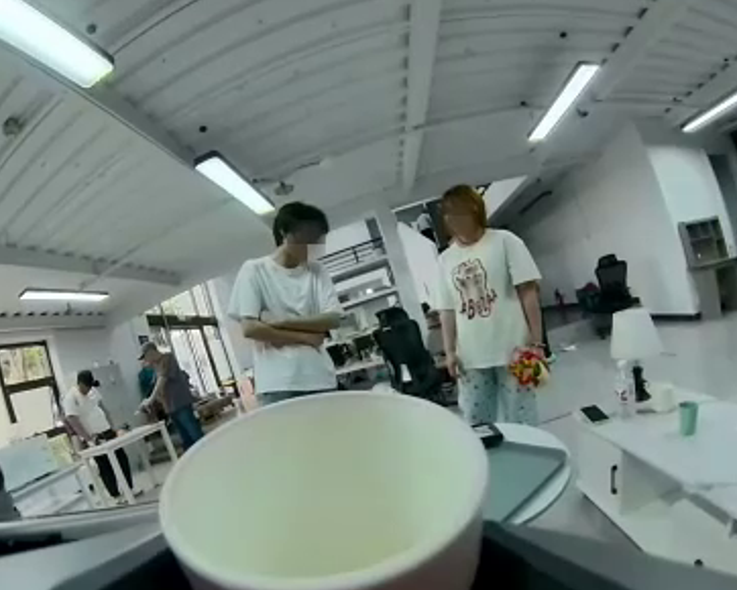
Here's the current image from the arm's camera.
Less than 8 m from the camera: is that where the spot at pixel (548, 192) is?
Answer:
yes
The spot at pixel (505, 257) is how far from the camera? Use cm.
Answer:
about 144.6 cm
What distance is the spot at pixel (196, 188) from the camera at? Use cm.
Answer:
about 281.6 cm
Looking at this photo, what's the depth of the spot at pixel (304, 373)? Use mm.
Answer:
about 1161 mm
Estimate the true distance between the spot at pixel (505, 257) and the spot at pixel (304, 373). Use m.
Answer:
about 1.059 m
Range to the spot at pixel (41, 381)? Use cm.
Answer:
about 312.4 cm
